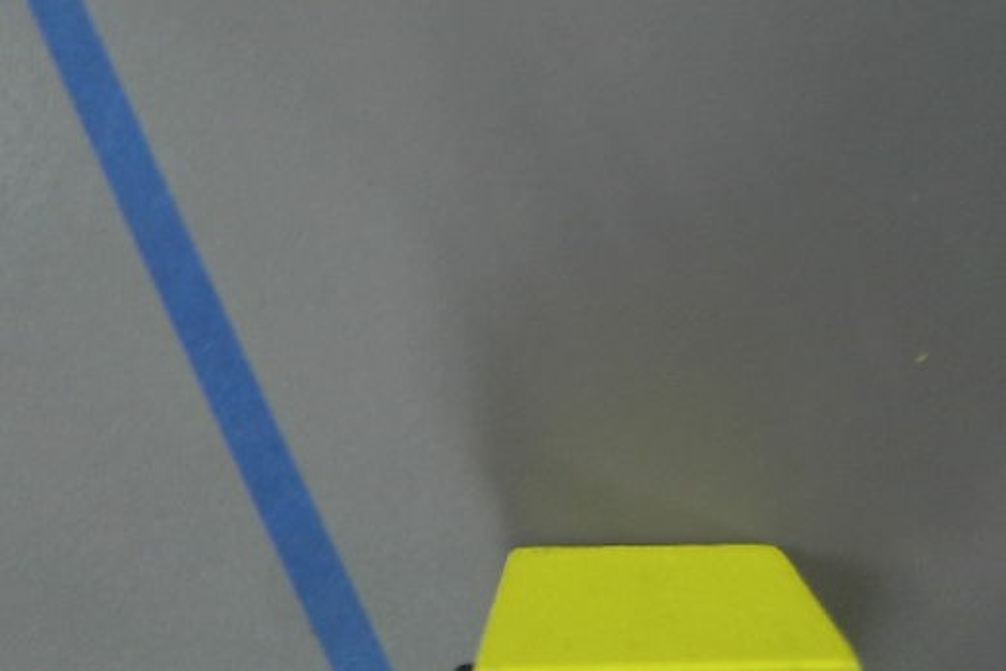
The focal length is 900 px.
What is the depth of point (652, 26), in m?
0.17
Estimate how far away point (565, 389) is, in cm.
17.1
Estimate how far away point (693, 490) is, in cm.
16.9
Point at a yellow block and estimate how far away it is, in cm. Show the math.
Location: (608, 612)
Endpoints: (492, 612), (823, 612)
Size in pixels = 823 - 492 = 331 px
Real size ~ 5.0 cm
Depth = focal length * real size / size in pixels = 900 * 5.0 / 331 = 13.6 cm
